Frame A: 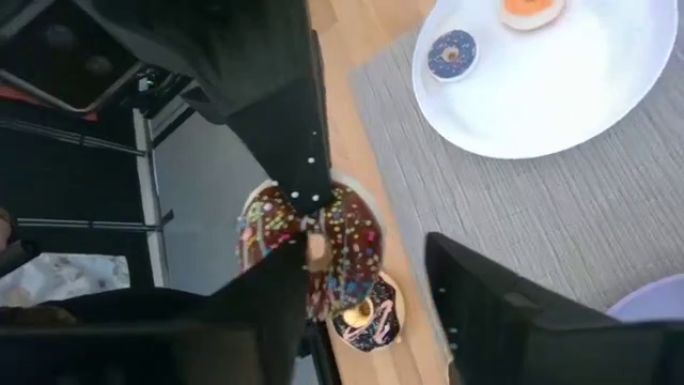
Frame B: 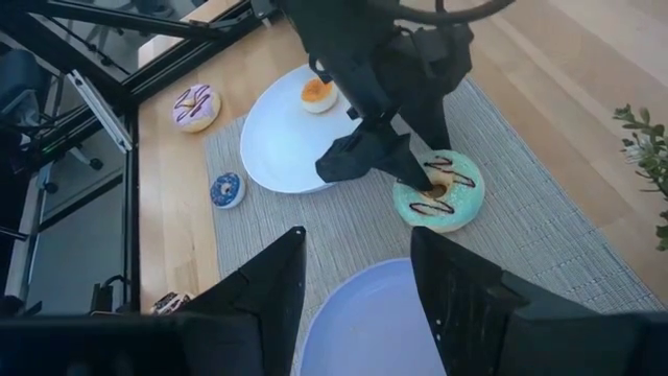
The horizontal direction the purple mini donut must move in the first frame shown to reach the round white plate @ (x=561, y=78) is right.
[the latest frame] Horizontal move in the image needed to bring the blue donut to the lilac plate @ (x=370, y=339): right.
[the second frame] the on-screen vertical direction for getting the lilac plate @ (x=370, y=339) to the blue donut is up
